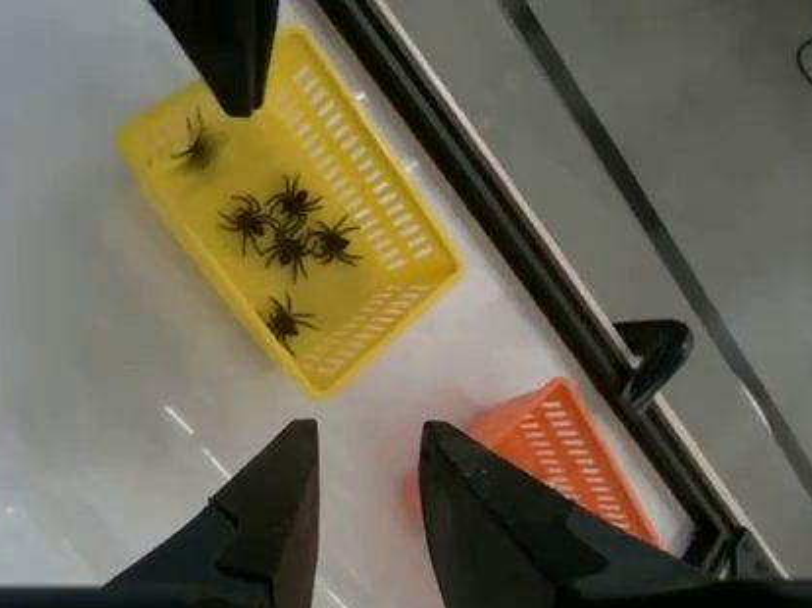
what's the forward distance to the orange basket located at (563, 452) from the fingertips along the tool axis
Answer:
9.7 in
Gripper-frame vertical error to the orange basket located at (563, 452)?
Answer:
down by 5.3 in
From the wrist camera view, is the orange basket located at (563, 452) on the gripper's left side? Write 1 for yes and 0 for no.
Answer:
0
